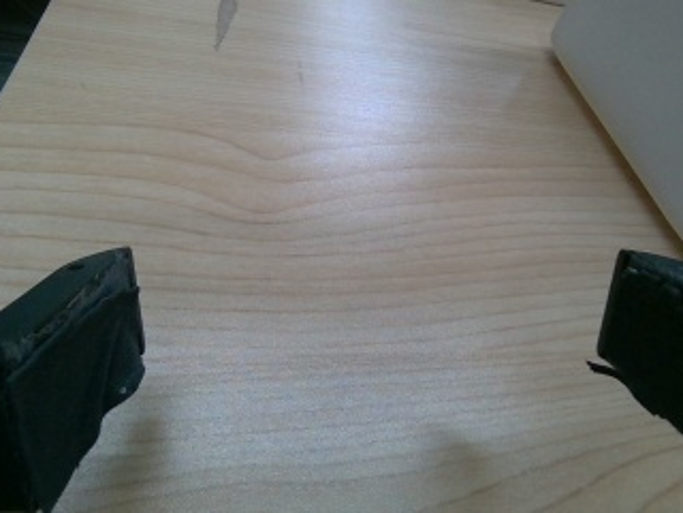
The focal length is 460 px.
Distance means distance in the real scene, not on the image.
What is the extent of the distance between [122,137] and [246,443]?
0.135 m

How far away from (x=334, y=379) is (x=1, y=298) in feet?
0.344

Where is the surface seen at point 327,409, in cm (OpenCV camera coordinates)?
(-0.4, 4.6, 13.8)

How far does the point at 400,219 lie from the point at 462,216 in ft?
0.095

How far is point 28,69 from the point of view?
0.202 metres

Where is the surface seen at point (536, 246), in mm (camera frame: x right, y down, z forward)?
(83, -4, 201)

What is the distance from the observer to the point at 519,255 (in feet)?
0.641

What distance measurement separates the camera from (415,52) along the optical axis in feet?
0.944

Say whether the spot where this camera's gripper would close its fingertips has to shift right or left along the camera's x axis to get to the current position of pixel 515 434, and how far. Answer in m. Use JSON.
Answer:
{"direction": "right", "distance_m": 0.049}

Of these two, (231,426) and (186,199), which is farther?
(186,199)

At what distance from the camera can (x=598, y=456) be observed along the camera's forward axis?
14.8cm

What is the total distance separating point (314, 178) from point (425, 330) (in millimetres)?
80

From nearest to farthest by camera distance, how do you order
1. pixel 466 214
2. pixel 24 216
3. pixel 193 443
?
pixel 193 443
pixel 24 216
pixel 466 214

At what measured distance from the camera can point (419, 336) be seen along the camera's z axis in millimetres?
161

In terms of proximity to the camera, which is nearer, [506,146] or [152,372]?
[152,372]

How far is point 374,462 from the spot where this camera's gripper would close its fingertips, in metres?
0.054

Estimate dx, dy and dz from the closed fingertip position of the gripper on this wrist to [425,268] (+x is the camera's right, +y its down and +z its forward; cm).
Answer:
(2.8, -0.3, 6.7)

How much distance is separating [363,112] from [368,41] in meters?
0.075

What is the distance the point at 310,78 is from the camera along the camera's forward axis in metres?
0.247

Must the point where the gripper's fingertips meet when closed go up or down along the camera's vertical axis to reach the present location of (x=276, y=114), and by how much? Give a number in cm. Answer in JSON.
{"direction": "up", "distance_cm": 7.5}

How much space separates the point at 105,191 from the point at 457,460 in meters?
0.153

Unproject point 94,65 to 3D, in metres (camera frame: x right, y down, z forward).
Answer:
(-0.117, -0.091, 0.214)

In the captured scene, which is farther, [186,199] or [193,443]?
[186,199]

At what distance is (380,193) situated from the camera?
0.201 m

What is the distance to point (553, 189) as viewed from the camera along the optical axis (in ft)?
0.751

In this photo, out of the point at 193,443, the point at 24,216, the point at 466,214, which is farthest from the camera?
the point at 466,214

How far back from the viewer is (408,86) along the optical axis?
0.857 ft
